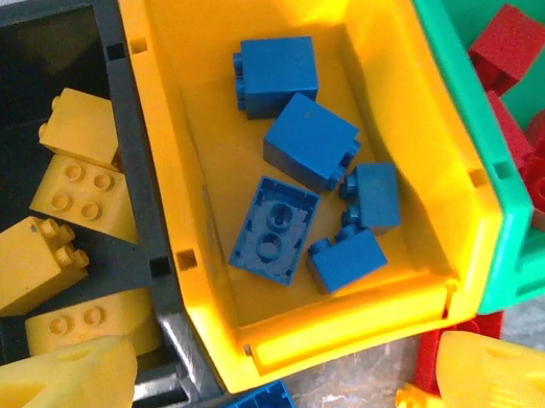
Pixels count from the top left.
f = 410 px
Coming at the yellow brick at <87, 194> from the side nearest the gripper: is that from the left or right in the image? right
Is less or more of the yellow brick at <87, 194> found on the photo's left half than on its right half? more
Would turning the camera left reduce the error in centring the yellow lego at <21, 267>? yes
